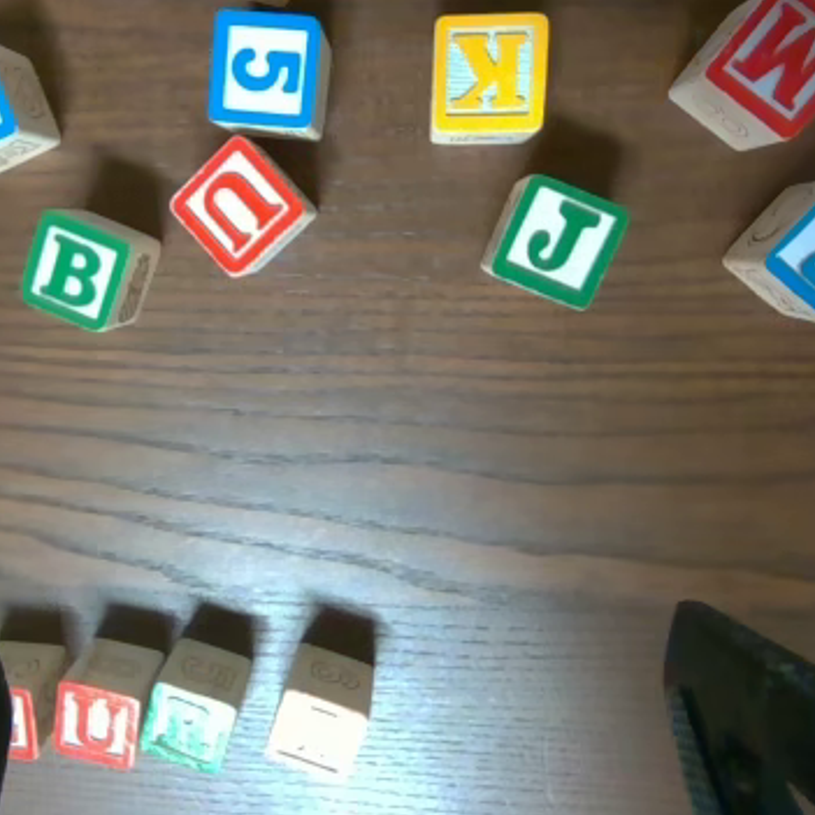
In the direction the gripper is pointing, how far off is the green cube @ <560, 228> in centimeters? Number only.
13.9

If you want to line up with the green cube @ <560, 228>, is it a left or a right move?
right

In the camera on the hand, the green cube @ <560, 228> is how much up or down from the gripper center line in centimeters? Number only. Positive means up.
2.9

